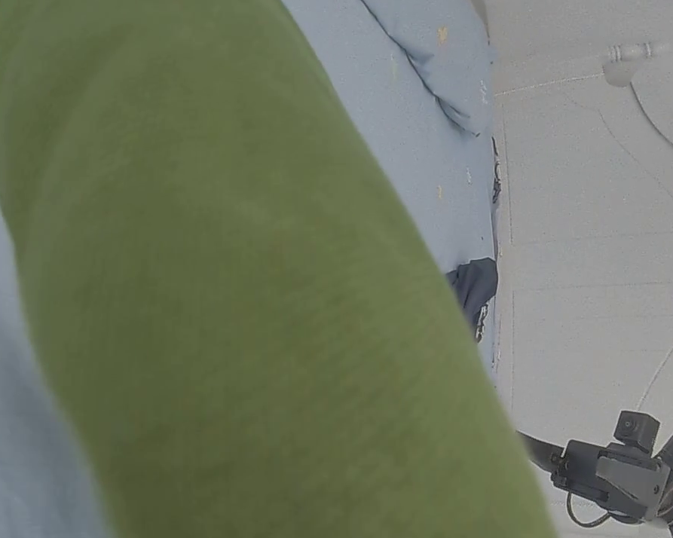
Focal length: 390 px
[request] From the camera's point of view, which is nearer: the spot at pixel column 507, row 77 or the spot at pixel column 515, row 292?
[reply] the spot at pixel column 515, row 292
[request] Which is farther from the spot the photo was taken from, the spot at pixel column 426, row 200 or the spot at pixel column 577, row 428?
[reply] the spot at pixel column 577, row 428
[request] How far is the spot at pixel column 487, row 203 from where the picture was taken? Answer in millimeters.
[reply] 963 mm
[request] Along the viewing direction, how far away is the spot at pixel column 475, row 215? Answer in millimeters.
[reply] 864 mm
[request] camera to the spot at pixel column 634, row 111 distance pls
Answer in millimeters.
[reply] 918 mm
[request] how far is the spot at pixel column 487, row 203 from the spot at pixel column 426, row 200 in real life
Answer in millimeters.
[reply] 419 mm
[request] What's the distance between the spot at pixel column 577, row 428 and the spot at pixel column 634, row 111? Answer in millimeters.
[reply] 902 mm
